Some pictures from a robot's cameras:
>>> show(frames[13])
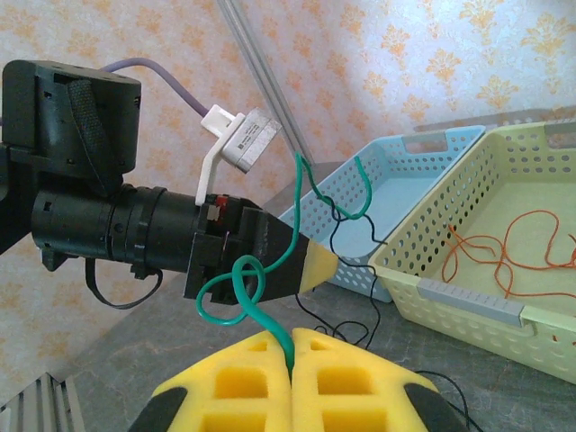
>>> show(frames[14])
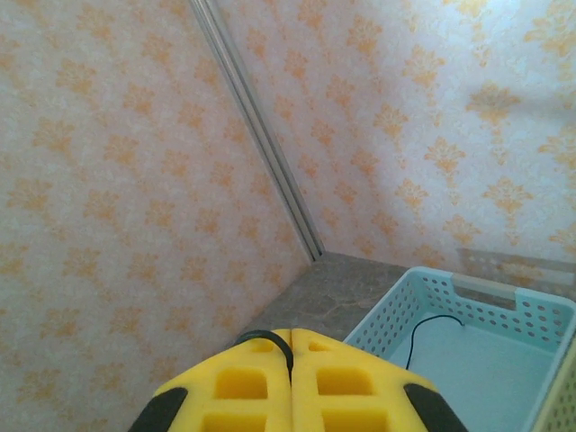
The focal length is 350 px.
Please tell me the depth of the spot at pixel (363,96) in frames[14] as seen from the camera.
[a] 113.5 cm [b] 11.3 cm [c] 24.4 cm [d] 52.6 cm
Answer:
d
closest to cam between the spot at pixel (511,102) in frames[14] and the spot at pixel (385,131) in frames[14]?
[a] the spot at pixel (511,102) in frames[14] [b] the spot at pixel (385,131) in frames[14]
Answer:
a
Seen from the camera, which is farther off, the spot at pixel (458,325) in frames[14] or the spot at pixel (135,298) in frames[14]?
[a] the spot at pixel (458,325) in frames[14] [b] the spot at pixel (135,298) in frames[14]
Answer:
b
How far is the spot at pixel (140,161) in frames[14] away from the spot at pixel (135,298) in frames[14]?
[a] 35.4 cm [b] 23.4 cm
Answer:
b
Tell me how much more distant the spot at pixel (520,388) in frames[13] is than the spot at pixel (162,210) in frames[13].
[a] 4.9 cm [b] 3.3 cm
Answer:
a
